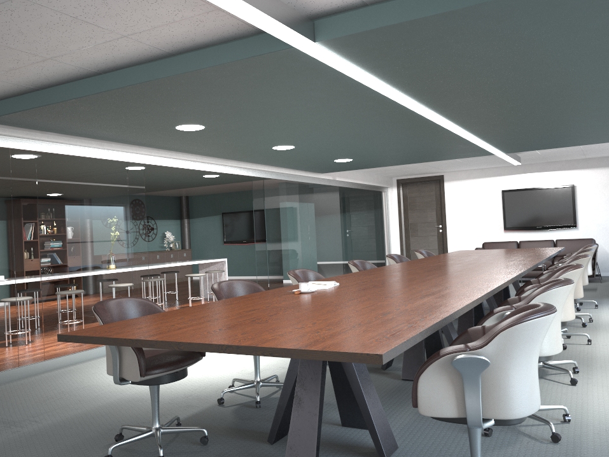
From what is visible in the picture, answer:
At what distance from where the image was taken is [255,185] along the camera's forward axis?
7.78m

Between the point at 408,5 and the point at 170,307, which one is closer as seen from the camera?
the point at 408,5

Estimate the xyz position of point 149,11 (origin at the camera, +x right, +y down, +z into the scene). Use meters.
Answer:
(-0.76, -1.07, 2.78)

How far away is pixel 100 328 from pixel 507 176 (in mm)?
10221

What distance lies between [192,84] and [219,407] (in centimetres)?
203

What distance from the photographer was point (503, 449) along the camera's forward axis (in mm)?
2655

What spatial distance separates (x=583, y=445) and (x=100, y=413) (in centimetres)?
273

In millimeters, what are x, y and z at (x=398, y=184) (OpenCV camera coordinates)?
(2039, -964, 12295)

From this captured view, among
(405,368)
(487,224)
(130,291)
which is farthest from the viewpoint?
(487,224)

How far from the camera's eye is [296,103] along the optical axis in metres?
4.21

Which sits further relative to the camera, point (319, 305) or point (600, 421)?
point (600, 421)

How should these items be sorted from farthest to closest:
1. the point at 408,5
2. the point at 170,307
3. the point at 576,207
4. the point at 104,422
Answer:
the point at 576,207 → the point at 170,307 → the point at 104,422 → the point at 408,5

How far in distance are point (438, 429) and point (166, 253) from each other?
11.8 metres

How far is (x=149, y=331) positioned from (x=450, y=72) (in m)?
2.49

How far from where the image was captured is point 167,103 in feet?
13.2

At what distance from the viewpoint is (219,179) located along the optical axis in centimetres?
943

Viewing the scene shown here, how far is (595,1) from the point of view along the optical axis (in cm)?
253

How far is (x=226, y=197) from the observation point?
1453 cm

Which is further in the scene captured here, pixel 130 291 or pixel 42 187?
pixel 130 291

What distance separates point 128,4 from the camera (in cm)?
268

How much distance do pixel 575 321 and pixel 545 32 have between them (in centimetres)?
390

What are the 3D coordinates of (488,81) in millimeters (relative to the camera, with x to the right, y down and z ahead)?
(1255, -1005, 3845)

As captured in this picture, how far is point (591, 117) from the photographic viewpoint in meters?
5.41
